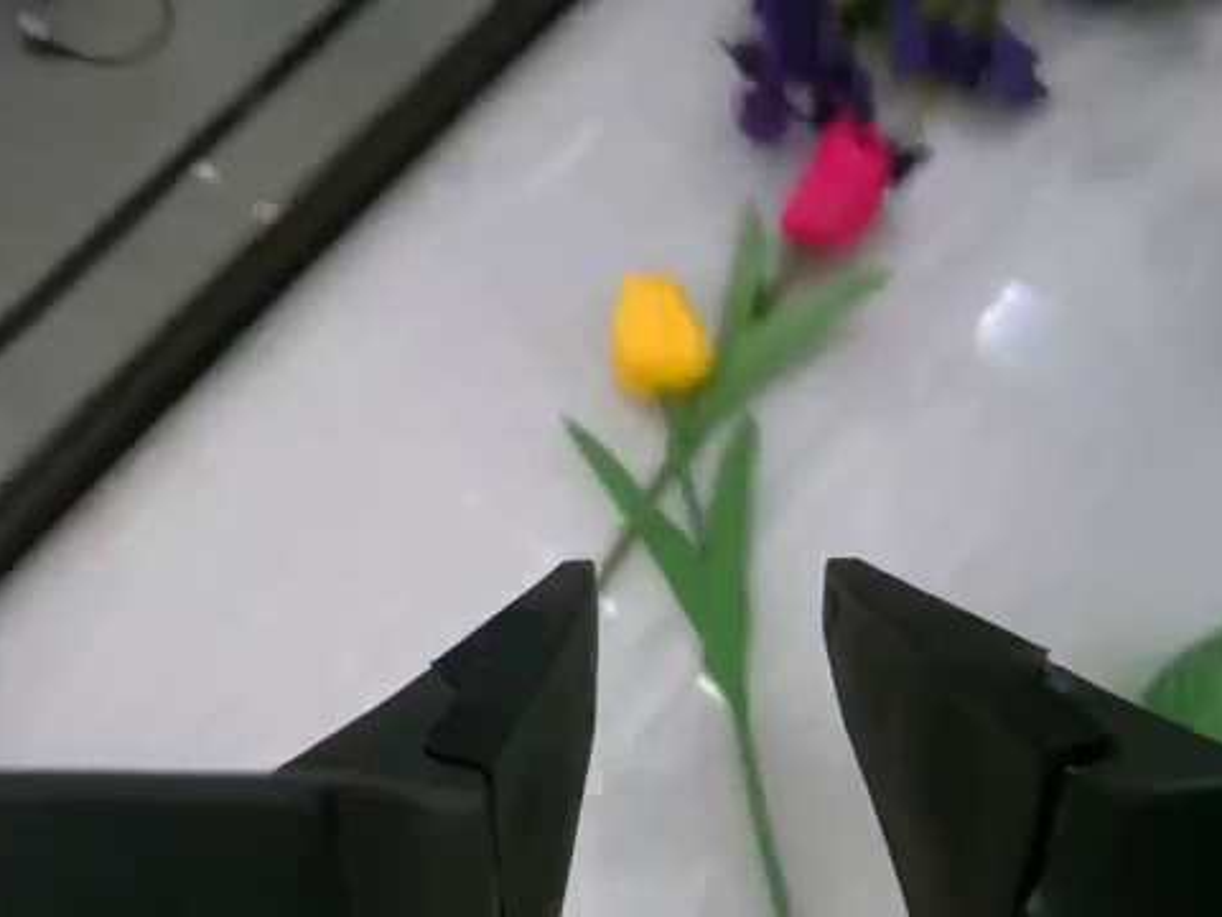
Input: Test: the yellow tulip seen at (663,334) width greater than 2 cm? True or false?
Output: True.
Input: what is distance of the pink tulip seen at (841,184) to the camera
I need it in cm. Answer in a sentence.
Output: Looking through the camera, the pink tulip seen at (841,184) is about 28.9 cm away.
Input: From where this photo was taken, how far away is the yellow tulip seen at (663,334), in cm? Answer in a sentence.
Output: The camera sees the yellow tulip seen at (663,334) at a depth of 28.5 cm.
